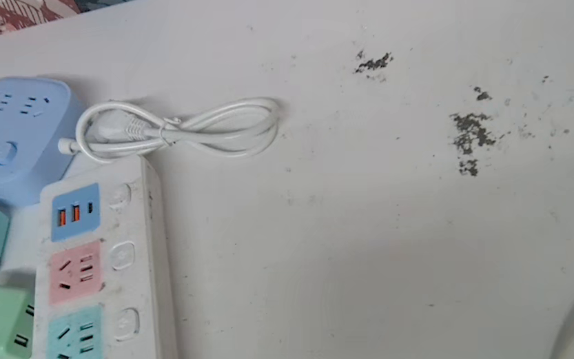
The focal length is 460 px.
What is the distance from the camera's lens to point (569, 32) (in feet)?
1.107

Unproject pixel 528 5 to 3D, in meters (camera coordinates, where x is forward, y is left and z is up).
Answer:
(0.357, -0.177, 0.117)

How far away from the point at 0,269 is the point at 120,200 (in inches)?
4.55

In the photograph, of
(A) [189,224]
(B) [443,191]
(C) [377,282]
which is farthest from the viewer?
(A) [189,224]

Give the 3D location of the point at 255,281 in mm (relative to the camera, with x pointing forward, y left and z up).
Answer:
(286, 20, -61)

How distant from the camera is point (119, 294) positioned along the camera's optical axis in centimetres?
26.6

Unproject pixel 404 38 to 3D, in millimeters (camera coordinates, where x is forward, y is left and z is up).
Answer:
(366, -89, 98)

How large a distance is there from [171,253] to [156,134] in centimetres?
9.1

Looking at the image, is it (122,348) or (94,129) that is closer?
(122,348)

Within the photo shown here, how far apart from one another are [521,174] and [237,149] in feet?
0.618

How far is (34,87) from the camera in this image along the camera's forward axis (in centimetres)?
37.7

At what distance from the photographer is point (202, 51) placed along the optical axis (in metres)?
0.405

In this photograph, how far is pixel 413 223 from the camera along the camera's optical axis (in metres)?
0.285

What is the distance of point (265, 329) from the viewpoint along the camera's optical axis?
0.880ft

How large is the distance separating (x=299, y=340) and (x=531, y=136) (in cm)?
18.9

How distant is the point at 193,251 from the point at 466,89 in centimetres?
21.3

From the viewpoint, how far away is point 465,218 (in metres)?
0.279

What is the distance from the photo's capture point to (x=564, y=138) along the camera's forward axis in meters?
0.294

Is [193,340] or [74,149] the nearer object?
[193,340]

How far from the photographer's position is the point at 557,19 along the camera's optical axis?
34.5 centimetres

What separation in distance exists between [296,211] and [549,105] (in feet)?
0.576

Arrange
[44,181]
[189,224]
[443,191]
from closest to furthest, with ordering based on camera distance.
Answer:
[443,191], [189,224], [44,181]

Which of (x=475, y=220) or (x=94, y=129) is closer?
(x=475, y=220)
